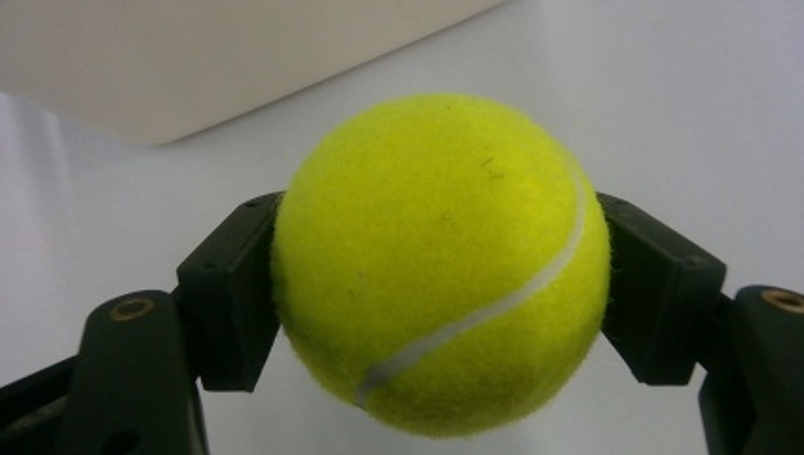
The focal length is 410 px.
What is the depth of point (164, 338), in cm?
6.3
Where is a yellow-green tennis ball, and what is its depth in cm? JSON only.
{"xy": [438, 254], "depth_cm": 6.5}
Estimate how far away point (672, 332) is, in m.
0.074
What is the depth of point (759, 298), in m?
0.067
